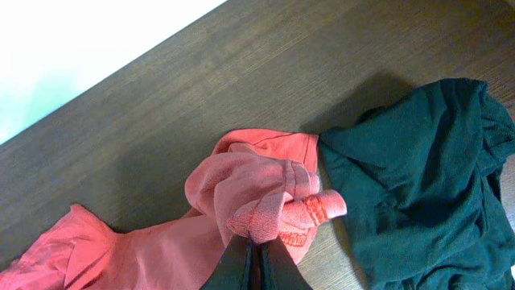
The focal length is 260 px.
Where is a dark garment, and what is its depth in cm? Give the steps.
Position in the image: (414, 163)
Endpoints: (331, 184), (499, 184)
Size in pixels = 499 − 331 = 168 px
True size ≈ 22.1 cm
Distance from the camera = focal length × true size / size in pixels = 260 × 22.1 / 168 = 34.2 cm
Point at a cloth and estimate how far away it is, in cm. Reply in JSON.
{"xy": [253, 186], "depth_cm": 13.2}
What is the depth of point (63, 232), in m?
0.423
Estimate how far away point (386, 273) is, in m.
0.334
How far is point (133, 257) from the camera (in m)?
0.388
